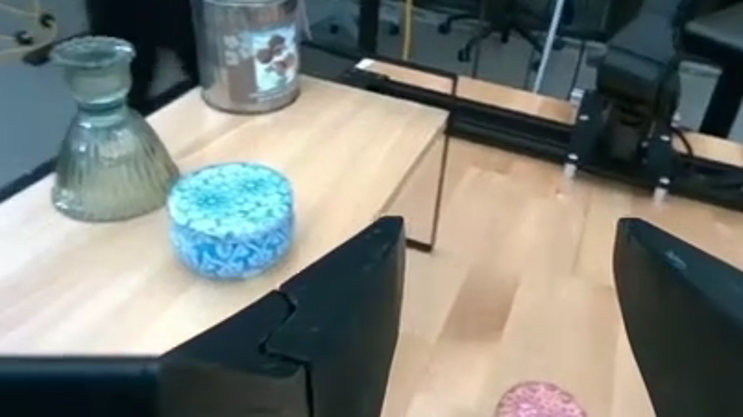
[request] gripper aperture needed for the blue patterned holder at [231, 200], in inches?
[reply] 2.3 in.
